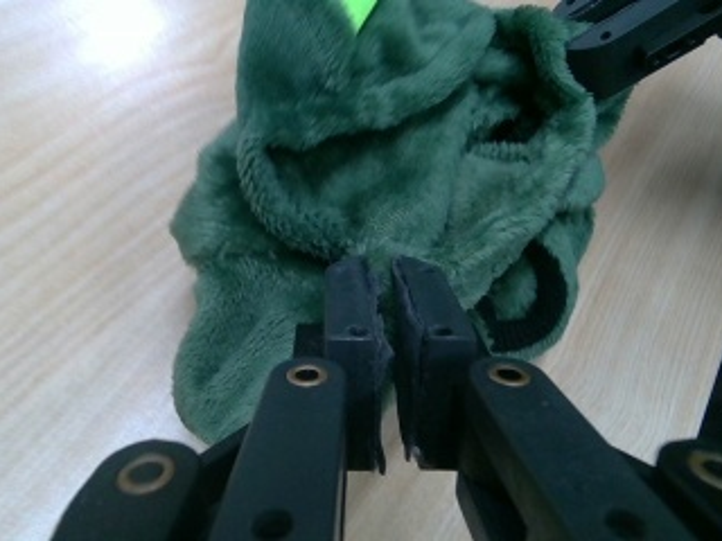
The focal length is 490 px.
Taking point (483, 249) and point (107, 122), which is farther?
point (107, 122)

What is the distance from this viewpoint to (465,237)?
12.5cm

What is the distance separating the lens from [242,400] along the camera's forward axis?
0.328 feet

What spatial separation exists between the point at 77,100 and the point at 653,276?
256 millimetres

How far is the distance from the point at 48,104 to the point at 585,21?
0.667 feet

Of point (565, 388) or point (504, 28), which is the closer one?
point (504, 28)

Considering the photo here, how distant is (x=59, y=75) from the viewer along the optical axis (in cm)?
20.2

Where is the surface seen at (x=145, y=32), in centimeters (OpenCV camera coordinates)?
(-10.2, -11.3, 22.5)

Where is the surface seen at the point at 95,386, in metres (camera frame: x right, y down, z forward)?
(-0.083, 0.037, 0.148)

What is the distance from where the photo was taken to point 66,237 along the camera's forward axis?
0.169 m

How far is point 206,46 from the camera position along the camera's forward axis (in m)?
0.229

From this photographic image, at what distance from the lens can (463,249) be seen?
12.2 centimetres

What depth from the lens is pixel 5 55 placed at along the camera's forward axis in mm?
202

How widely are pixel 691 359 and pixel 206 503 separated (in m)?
0.206

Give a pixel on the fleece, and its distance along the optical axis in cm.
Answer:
(393, 145), 12.4 cm

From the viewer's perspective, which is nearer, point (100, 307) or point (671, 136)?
point (100, 307)

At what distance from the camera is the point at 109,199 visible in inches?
7.07

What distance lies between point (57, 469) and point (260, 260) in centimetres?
9.2
